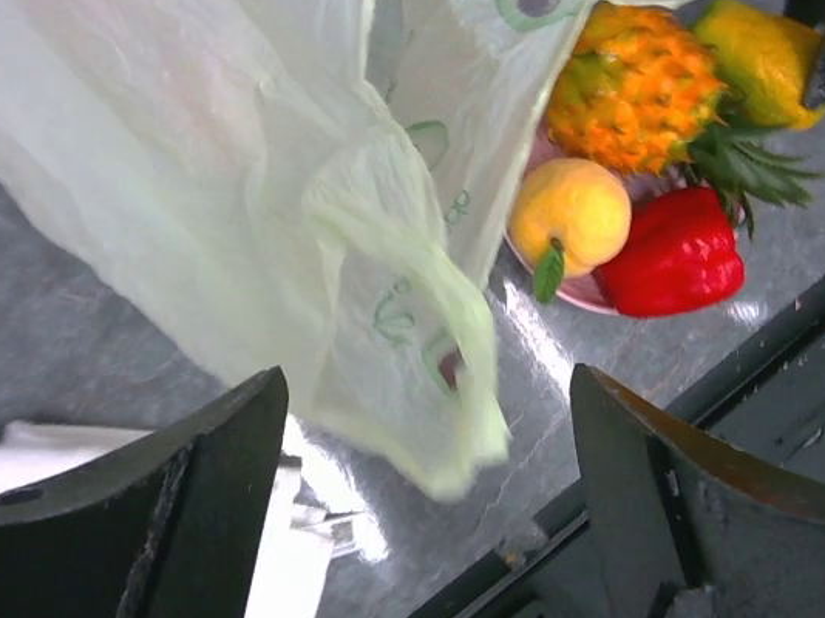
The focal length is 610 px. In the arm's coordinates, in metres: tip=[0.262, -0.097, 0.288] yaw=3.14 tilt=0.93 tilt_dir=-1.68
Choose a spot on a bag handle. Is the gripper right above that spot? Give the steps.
Bag handle: at (448, 317)
Going straight down, the gripper lands at: (405, 366)
Error right in the picture ≈ 0.011 m
Error up in the picture ≈ 0.016 m
Picture right, in the arm's axes = (cos(yaw), sin(yaw)) = (cos(3.14), sin(3.14)) = (-1.000, 0.002)
Picture up, in the arm's axes = (-sin(yaw), cos(yaw)) = (-0.002, -1.000)
Move = error right · picture right + error up · picture up = 0.011 · (-1.000, 0.002) + 0.016 · (-0.002, -1.000) = (-0.011, -0.016) m
New position = tip + move = (0.262, -0.097) + (-0.011, -0.016) = (0.251, -0.113) m
Distance to move = √((-0.011)² + (-0.016)²) = 0.019 m
Lined up (within 0.02 m)? 0.019 < 0.02, so yes
